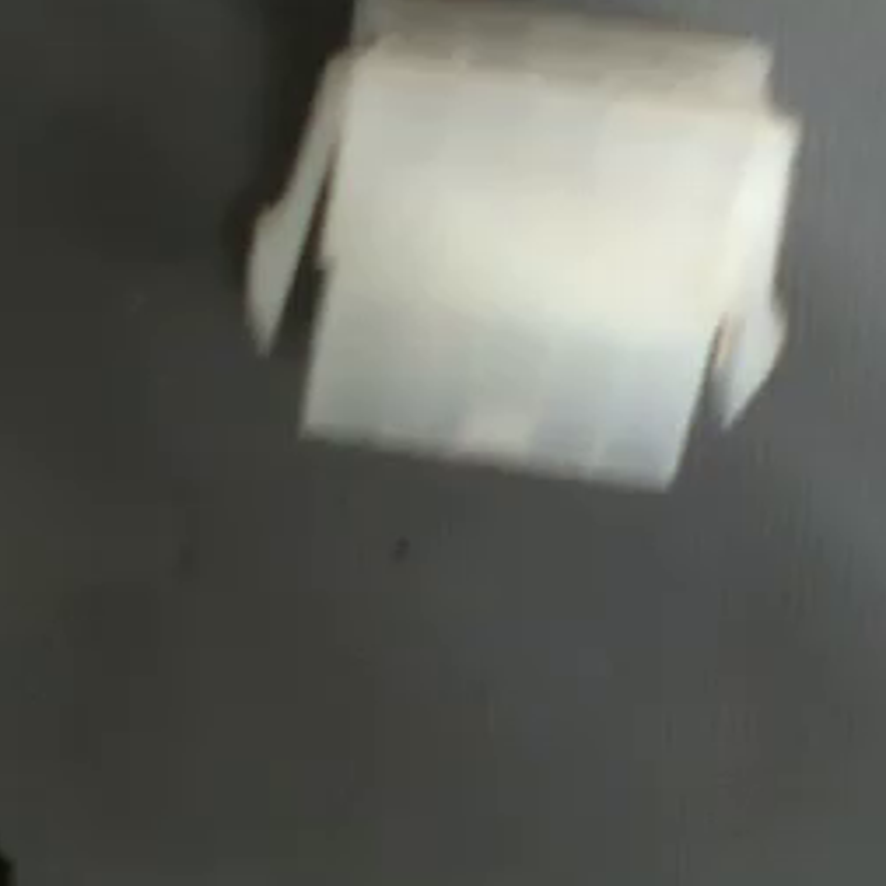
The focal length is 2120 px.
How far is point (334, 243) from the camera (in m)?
0.12
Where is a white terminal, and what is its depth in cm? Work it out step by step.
Pixel: (523, 229)
Edge pixels: (269, 198), (774, 277)
Size in pixels = sqrt((774 - 269)^2 + (277 - 198)^2) = 511 px
Real size ≈ 3.0 cm
Depth = focal length * real size / size in pixels = 2120 * 3.0 / 511 = 12.4 cm
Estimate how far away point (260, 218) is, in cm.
12.9
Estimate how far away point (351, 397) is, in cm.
12.3
